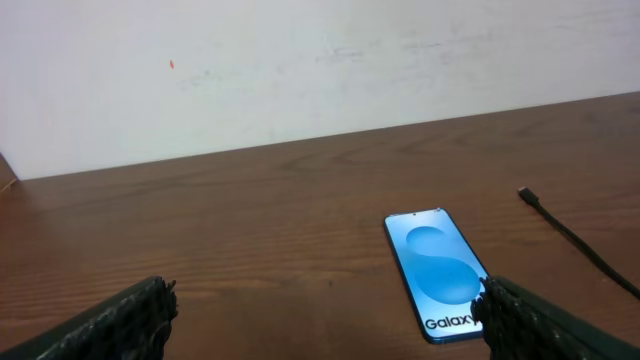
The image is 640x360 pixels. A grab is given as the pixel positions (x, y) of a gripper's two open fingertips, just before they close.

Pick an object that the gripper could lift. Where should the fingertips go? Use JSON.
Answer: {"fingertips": [[392, 271], [482, 257]]}

